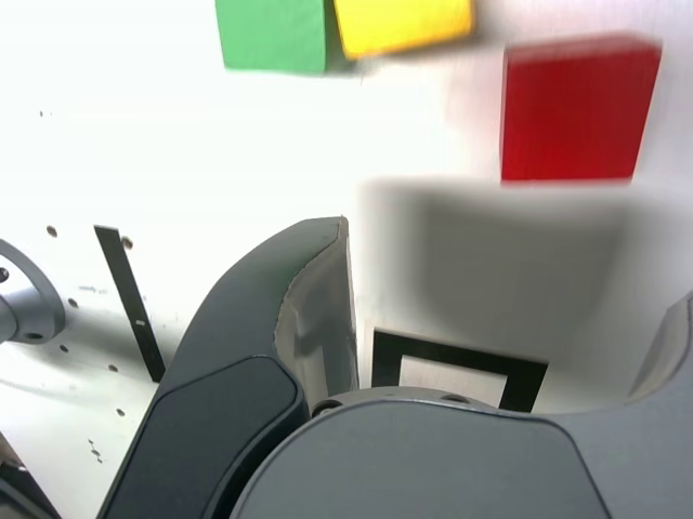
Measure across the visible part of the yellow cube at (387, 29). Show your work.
Actual span ~ 4.0 cm
Endpoints: (340, 29), (471, 29)
Span in pixels = 471 - 340 = 131 px
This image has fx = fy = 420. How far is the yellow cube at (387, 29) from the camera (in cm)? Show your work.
Distance from the camera = focal length * actual span / span in pixels = 420 * 4.0 / 131 = 12.8 cm
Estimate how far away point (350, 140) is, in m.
0.195
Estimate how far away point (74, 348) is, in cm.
36.6
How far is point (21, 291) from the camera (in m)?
0.315
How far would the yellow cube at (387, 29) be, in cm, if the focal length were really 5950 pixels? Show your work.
Distance from the camera = focal length * actual span / span in pixels = 5950 * 4.0 / 131 = 181.7 cm
